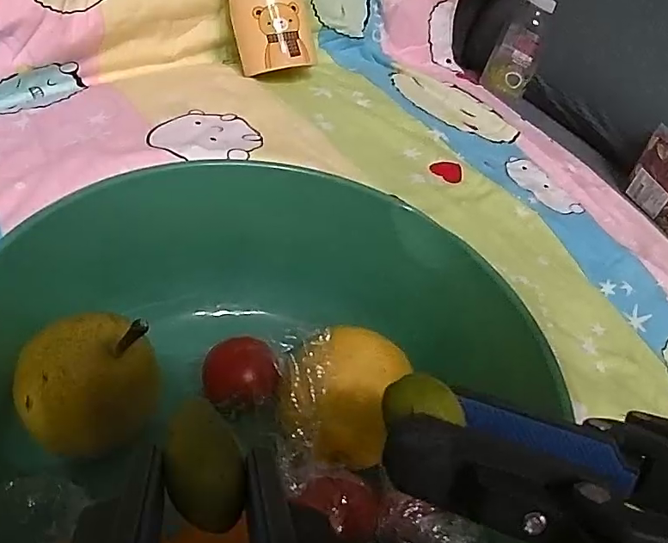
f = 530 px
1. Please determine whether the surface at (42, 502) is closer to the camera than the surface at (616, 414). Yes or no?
yes
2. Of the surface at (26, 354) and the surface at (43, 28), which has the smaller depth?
the surface at (26, 354)
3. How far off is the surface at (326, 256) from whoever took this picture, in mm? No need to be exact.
233 mm
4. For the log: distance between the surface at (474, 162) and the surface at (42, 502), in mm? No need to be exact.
417 mm
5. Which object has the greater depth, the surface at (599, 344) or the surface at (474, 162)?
the surface at (474, 162)
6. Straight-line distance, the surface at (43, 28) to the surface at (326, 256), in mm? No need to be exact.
323 mm
